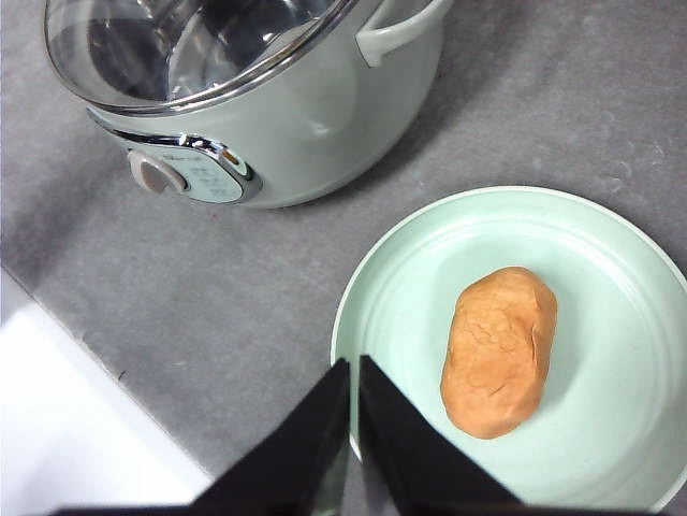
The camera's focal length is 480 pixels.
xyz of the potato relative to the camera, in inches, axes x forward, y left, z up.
[9.4, -2.9, -1.2]
